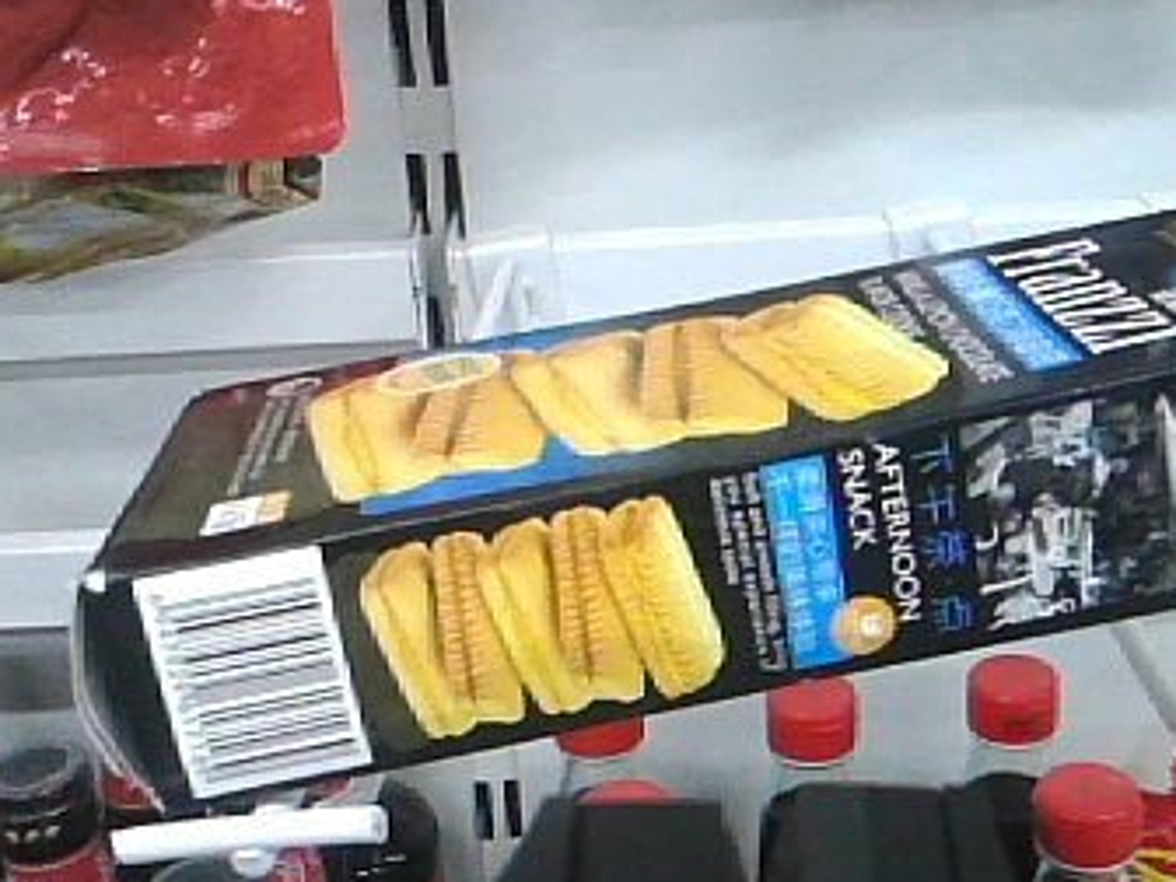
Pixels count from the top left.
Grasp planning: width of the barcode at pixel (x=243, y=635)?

2.5 cm

